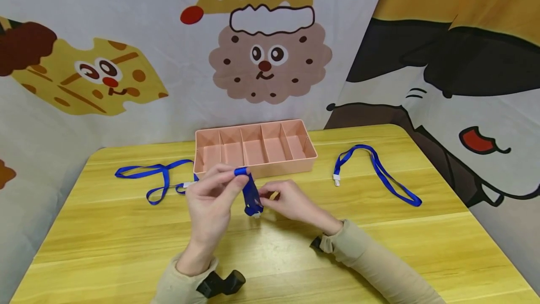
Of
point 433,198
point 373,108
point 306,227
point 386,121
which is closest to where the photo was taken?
point 306,227

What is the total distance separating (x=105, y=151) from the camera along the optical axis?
0.588m

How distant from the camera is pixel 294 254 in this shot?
431mm

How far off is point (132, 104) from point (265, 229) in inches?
18.27

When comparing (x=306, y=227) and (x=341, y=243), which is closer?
(x=341, y=243)

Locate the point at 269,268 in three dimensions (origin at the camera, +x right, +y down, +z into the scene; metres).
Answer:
(0.002, 0.269, 0.416)

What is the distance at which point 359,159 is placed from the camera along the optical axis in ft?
1.967

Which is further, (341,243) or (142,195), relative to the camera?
(142,195)

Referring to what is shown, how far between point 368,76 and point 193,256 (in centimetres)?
54.8

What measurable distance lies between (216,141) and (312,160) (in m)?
0.294

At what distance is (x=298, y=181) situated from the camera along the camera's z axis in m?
0.541

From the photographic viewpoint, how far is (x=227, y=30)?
0.368 meters

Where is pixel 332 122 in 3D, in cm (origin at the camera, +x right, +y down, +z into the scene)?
(20.7, -10.7, 64.0)

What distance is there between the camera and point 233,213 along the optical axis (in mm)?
473

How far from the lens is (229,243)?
0.435 meters

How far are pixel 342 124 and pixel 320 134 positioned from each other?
8.2 cm

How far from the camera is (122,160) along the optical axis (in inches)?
22.47

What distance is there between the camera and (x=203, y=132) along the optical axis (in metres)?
0.561

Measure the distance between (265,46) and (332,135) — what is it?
387mm

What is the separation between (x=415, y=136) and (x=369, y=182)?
27.2 centimetres

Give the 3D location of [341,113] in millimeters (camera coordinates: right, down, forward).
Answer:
(225, -132, 611)

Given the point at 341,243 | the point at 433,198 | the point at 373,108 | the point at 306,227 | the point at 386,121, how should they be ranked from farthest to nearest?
the point at 386,121
the point at 373,108
the point at 433,198
the point at 306,227
the point at 341,243

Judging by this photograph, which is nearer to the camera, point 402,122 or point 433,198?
point 433,198
